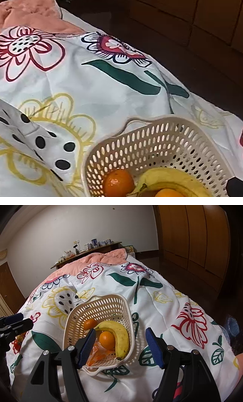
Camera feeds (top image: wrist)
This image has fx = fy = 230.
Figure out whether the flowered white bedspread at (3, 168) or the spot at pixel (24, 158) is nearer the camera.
the flowered white bedspread at (3, 168)
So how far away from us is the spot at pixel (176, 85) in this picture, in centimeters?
approximately 56.9 cm
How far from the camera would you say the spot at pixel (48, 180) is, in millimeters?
approximately 209 mm
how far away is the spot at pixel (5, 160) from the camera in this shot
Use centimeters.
approximately 18.7 cm
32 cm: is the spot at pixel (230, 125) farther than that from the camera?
yes
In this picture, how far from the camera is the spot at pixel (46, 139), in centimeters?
approximately 32.0 cm
